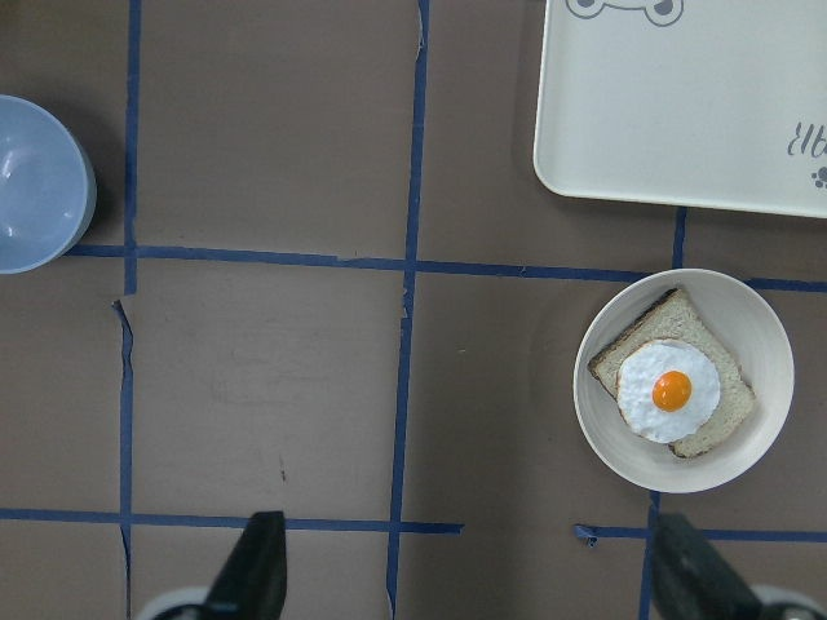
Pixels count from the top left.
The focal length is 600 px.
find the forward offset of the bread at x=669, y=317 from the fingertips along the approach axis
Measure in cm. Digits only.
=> 36.7
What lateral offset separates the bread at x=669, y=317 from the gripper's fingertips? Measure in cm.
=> 20.9 to the right
